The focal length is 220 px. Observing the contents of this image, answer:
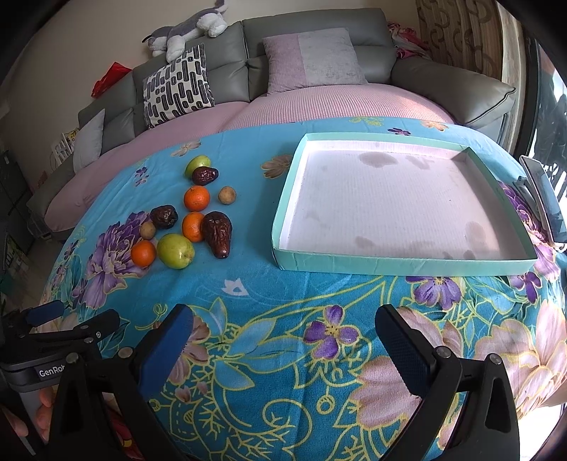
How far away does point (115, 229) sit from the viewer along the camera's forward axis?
31.7cm

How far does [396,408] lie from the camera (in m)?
0.097

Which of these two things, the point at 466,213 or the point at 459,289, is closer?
the point at 459,289

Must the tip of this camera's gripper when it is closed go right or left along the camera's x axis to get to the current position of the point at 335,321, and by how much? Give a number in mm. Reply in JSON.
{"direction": "right", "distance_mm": 40}

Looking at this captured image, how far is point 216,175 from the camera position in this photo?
35.0cm

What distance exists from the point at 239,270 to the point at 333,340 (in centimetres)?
11.3

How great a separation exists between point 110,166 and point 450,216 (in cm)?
126.1

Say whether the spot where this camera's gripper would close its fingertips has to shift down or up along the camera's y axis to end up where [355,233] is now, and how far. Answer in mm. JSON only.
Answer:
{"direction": "up", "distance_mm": 47}

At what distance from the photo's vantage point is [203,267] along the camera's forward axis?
8.63 inches

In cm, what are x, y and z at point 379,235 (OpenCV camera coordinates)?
(10.0, -0.9, 21.0)

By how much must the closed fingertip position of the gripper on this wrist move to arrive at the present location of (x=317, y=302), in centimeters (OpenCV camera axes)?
(2.7, 1.1, 4.2)

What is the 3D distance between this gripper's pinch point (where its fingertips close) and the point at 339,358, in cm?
5.8

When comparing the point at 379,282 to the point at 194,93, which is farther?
the point at 194,93

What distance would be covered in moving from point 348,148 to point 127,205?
0.454 metres

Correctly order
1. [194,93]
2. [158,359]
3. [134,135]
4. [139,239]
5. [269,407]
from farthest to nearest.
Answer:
[134,135] → [194,93] → [139,239] → [269,407] → [158,359]

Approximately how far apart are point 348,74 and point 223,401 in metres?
1.031

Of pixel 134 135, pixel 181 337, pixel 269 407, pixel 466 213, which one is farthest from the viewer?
pixel 134 135

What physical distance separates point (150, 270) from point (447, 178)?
1.466ft

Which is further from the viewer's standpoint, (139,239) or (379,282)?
(139,239)

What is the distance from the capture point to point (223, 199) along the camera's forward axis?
0.926 feet

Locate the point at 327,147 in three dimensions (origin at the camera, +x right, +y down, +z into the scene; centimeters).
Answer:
(7.4, -15.7, 32.3)

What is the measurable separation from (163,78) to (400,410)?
4.640ft

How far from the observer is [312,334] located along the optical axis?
151 millimetres

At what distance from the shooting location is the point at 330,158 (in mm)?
334

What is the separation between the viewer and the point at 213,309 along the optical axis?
18.2 centimetres

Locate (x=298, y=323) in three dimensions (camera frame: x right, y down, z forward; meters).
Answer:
(0.013, 0.061, 0.160)

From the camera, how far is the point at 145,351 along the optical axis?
6.2 cm
